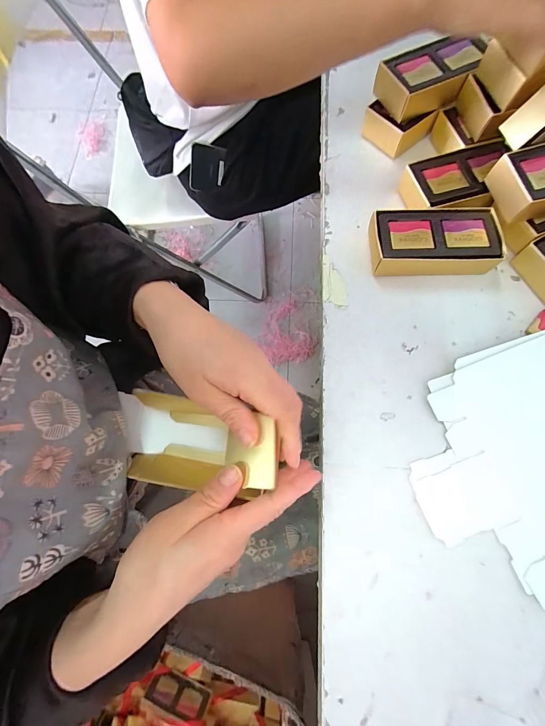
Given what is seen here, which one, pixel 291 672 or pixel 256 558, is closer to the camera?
pixel 256 558

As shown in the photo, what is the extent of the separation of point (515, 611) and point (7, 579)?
1.132 feet

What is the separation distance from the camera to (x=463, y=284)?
1.070 ft

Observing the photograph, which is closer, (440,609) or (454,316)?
(440,609)

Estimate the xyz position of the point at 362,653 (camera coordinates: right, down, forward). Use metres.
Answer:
(0.065, 0.211, 0.235)

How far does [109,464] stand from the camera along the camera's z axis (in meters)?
0.268

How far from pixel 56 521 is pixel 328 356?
0.244 m

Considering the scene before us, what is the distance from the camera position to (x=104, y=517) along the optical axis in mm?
246

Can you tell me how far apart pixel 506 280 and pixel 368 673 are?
36.1 cm

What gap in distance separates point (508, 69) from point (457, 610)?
46.2cm

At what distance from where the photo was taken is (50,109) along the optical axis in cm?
152.6

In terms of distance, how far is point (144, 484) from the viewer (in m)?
0.314

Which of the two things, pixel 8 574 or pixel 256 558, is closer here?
pixel 8 574

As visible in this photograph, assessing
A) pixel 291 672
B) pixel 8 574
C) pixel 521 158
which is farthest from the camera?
pixel 291 672

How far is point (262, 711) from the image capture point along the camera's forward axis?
2.074ft

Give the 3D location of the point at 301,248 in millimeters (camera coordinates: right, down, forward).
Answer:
(105, -417, 1176)

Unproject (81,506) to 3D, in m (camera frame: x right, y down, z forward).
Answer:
(-0.141, 0.105, 0.238)

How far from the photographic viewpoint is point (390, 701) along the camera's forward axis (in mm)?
227

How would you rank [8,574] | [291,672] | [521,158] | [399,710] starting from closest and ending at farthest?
[8,574] → [399,710] → [521,158] → [291,672]

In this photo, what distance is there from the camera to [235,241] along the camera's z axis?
1.208m

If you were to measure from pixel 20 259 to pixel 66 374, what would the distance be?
3.65 inches

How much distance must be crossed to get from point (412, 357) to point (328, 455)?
121 millimetres

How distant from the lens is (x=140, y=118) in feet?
2.010
